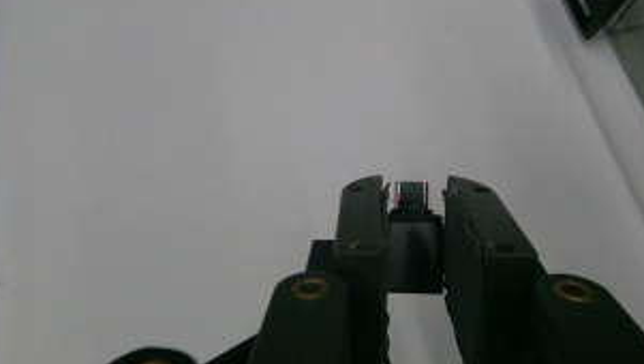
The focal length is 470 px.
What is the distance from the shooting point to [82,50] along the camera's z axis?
0.189 meters

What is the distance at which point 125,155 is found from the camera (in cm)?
17.1

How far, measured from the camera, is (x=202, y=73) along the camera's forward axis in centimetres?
17.9

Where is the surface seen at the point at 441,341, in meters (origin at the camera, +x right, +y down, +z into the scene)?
(0.036, 0.048, 0.137)

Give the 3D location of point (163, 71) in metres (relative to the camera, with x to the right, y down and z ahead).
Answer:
(-0.059, -0.042, 0.181)

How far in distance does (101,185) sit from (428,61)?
0.125 meters

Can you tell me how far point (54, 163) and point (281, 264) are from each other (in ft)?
0.296

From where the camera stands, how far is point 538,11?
17.3 centimetres

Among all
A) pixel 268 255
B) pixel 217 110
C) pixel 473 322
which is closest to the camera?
pixel 473 322

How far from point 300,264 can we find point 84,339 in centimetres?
7.0

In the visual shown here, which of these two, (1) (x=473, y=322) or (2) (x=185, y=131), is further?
(2) (x=185, y=131)

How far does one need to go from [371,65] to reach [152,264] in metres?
0.102

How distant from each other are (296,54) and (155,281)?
0.309ft

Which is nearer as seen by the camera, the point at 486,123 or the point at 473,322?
the point at 473,322

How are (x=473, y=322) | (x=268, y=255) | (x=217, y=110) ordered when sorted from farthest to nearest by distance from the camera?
(x=217, y=110) > (x=268, y=255) > (x=473, y=322)

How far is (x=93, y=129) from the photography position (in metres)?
0.176

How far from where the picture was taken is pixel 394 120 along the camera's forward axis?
6.43 inches

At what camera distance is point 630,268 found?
13.7 centimetres

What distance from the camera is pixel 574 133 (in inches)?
6.08

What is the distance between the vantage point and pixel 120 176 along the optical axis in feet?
0.551

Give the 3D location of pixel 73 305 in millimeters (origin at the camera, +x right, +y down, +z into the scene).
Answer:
(-78, 39, 154)

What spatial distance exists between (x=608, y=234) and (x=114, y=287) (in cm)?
16.0

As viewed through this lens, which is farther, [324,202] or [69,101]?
[69,101]
